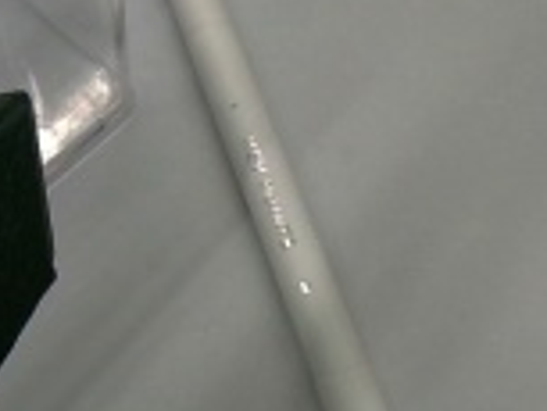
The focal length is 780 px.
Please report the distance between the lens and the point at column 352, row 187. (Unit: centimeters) roughly 19.8 cm
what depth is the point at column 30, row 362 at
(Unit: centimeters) roughly 17.7 cm
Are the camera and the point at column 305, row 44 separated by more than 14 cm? yes
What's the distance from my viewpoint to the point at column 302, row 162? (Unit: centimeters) roughly 20.0 cm
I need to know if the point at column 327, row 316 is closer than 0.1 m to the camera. no
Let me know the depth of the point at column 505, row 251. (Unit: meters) roughly 0.195 m
